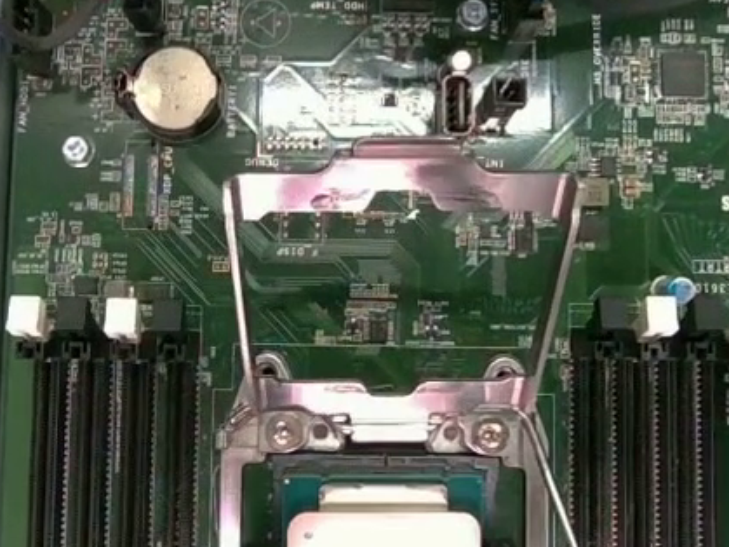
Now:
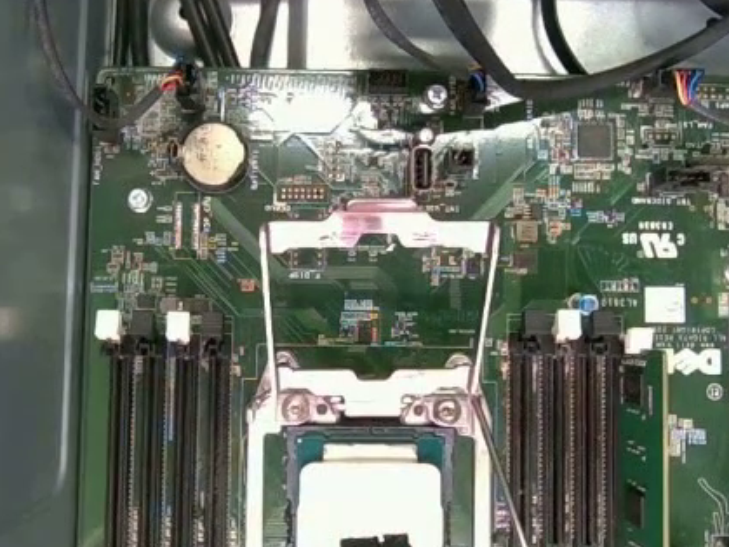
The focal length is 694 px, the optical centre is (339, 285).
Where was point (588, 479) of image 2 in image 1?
[682, 527]
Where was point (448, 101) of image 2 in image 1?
[488, 22]
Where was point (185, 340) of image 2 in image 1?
[132, 337]
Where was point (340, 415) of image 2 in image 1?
[345, 440]
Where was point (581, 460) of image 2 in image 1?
[672, 501]
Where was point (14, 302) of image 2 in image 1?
out of view
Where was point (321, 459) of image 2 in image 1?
[316, 505]
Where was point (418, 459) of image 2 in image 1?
[448, 504]
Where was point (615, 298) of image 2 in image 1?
[712, 283]
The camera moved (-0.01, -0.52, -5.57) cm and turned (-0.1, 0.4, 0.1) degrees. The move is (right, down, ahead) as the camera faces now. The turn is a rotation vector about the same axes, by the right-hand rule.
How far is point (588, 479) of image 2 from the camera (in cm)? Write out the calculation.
Same point in image 1: (682, 527)
Lens distortion: small
Corrected for the turn = (682, 527) rotated by (0.1, -0.4, -0.1) degrees = (676, 524)
Parallax in x = 676 - 588 = 88 px
Pixels from centre = 676 - 339 = 337 px
Depth = (focal length * move right - pixels from centre * move ahead) / parallax = (694 * (-0.01) - 337 * (-5.57)) / 88 = (-6.94 - (-1877.09)) / 88 = 1870.15 / 88 = 21.3 cm
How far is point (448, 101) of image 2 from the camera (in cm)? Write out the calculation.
Same point in image 1: (488, 22)
Lens distortion: small
Corrected for the turn = (488, 22) rotated by (0.1, -0.4, -0.1) degrees = (483, 21)
Parallax in y = 21 - 101 = -80 px
Pixels from centre = 21 - 285 = -264 px
Depth = (focal length * move down - pixels from centre * move ahead) / parallax = (694 * (-0.52) - (-264) * (-5.57)) / (-80) = (-360.88 - 1470.48) / (-80) = -1831.36 / (-80) = 22.9 cm
